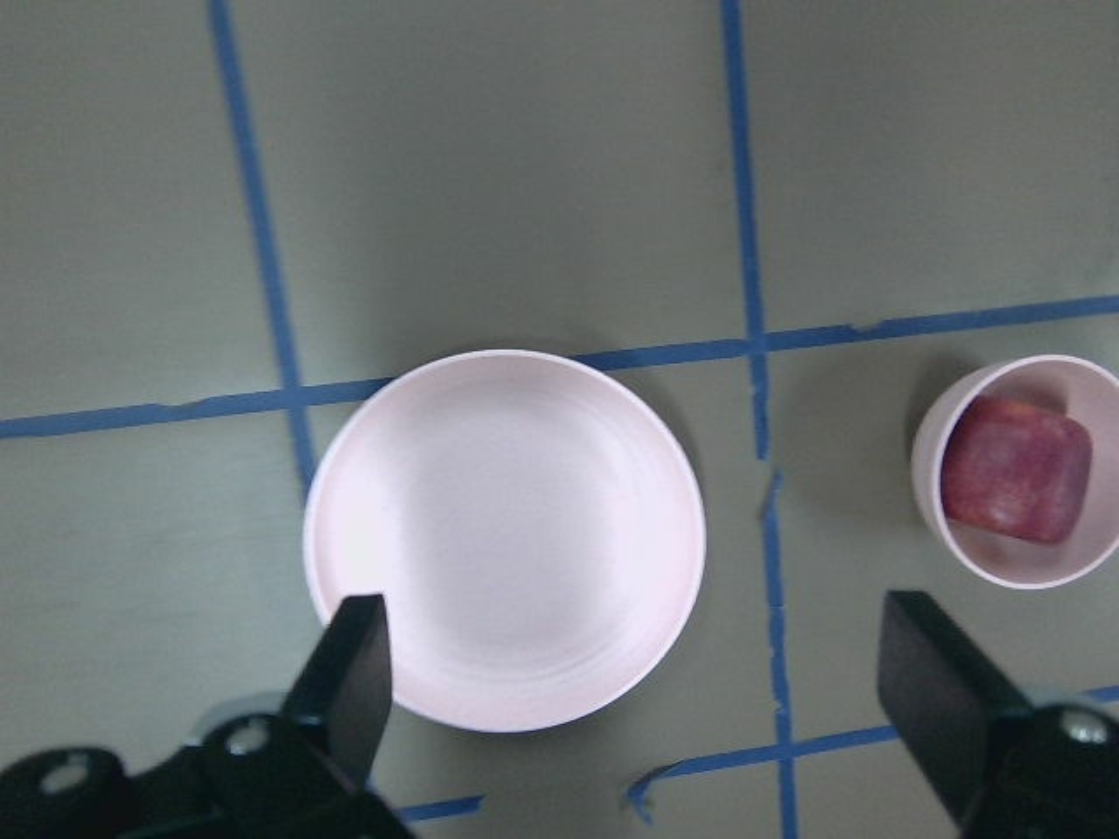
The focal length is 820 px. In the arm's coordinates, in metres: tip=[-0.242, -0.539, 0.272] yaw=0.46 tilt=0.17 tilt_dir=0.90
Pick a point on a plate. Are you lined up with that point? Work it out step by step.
Plate: at (507, 493)
Spot straight below the gripper: (530, 423)
Error right in the picture ~ -0.013 m
Error up in the picture ~ -0.037 m
Picture right, in the arm's axes = (cos(yaw), sin(yaw)) = (cos(0.46), sin(0.46)) = (0.896, 0.444)
Picture up, in the arm's axes = (-sin(yaw), cos(yaw)) = (-0.444, 0.896)
Move = error right * picture right + error up * picture up = -0.013 * (0.896, 0.444) + (-0.037) * (-0.444, 0.896) = (0.005, -0.039) m
New position = tip + move = (-0.242, -0.539) + (0.005, -0.039) = (-0.237, -0.578) m
Length of the move = sqrt(0.005**2 + (-0.039)**2) = 0.039 m
Lined up (within 0.02 m)? 0.039 >= 0.02, so no
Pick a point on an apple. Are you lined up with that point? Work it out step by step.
Apple: at (1016, 467)
Spot straight below the gripper: (530, 423)
Error right in the picture ~ 0.237 m
Error up in the picture ~ -0.022 m
Picture right, in the arm's axes = (cos(yaw), sin(yaw)) = (cos(0.46), sin(0.46)) = (0.896, 0.444)
Picture up, in the arm's axes = (-sin(yaw), cos(yaw)) = (-0.444, 0.896)
Move = error right * picture right + error up * picture up = 0.237 * (0.896, 0.444) + (-0.022) * (-0.444, 0.896) = (0.222, 0.086) m
New position = tip + move = (-0.242, -0.539) + (0.222, 0.086) = (-0.020, -0.453) m
Length of the move = sqrt(0.222**2 + 0.086**2) = 0.238 m
Lined up (within 0.02 m)? 0.238 >= 0.02, so no
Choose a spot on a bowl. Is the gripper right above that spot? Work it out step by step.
Bowl: at (1070, 385)
Spot straight below the gripper: (530, 423)
Error right in the picture ~ 0.282 m
Error up in the picture ~ 0.015 m
Picture right, in the arm's axes = (cos(yaw), sin(yaw)) = (cos(0.46), sin(0.46)) = (0.896, 0.444)
Picture up, in the arm's axes = (-sin(yaw), cos(yaw)) = (-0.444, 0.896)
Move = error right * picture right + error up * picture up = 0.282 * (0.896, 0.444) + 0.015 * (-0.444, 0.896) = (0.246, 0.139) m
New position = tip + move = (-0.242, -0.539) + (0.246, 0.139) = (0.004, -0.400) m
Length of the move = sqrt(0.246**2 + 0.139**2) = 0.283 m
Lined up (within 0.02 m)? 0.283 >= 0.02, so no
